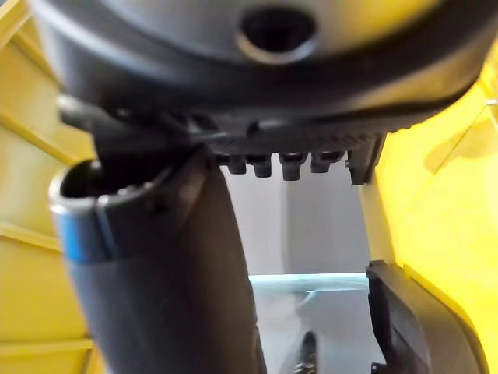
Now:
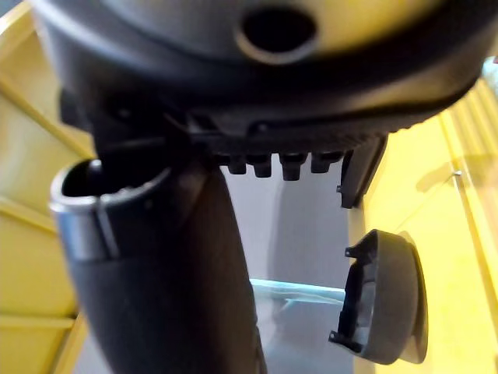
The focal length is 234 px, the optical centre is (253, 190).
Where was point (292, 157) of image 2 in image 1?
on the gripper
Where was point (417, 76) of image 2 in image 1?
on the gripper
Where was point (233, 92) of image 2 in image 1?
on the gripper
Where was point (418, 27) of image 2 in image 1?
on the gripper
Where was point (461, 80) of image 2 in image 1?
on the gripper
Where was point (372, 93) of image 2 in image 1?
on the gripper
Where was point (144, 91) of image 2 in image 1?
on the gripper
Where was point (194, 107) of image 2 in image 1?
on the gripper
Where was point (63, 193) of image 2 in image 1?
on the gripper
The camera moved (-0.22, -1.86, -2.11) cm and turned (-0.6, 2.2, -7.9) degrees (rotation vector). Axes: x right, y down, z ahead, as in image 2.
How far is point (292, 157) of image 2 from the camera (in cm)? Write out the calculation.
Match in image 1: it moves with the camera, so can't triangulate
Depth ≈ 12.0 cm
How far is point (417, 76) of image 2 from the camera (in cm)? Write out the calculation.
Match in image 1: it moves with the camera, so can't triangulate
Depth ≈ 4.9 cm
